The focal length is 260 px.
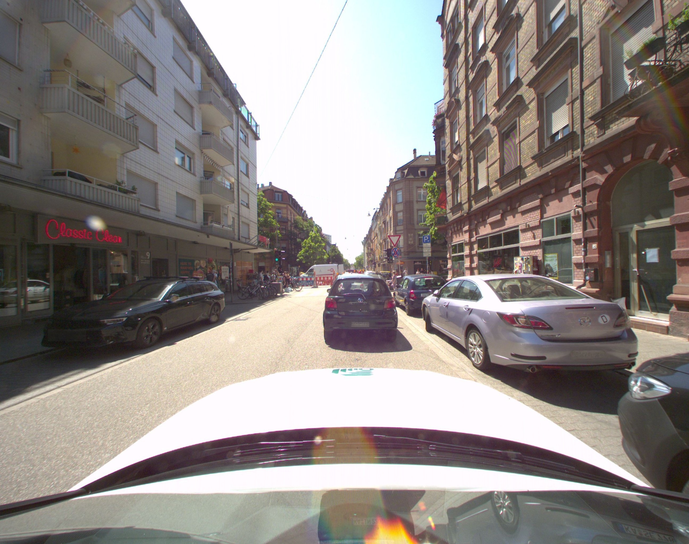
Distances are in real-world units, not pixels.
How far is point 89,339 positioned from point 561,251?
41.1ft

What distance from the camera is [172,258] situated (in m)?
13.9

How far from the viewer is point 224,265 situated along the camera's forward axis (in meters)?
19.5

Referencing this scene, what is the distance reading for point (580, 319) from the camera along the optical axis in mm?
3529

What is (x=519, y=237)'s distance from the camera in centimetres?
1022

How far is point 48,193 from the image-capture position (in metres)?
6.56

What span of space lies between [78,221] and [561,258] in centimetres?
1637

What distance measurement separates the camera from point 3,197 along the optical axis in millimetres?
6570

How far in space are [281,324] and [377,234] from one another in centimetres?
6164

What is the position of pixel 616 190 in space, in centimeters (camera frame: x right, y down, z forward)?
(749, -222, 722)

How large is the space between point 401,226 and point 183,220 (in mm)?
31900

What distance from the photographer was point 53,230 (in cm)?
836

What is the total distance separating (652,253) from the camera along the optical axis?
5.57 m

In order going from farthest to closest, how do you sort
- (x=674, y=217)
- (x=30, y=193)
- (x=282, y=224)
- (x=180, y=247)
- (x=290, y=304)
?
1. (x=282, y=224)
2. (x=180, y=247)
3. (x=290, y=304)
4. (x=30, y=193)
5. (x=674, y=217)

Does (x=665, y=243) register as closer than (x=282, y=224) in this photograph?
Yes

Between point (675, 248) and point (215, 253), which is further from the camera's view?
point (215, 253)

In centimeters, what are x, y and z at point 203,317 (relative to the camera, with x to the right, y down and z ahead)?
(-449, 144, 794)

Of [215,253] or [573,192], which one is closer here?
[573,192]

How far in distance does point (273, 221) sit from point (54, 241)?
3788 cm

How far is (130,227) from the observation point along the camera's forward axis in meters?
10.9

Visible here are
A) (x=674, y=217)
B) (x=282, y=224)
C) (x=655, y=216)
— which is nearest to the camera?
(x=674, y=217)

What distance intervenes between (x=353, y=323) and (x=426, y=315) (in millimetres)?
2429

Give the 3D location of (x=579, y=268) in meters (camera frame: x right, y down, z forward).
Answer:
(6.50, -0.05, 7.28)
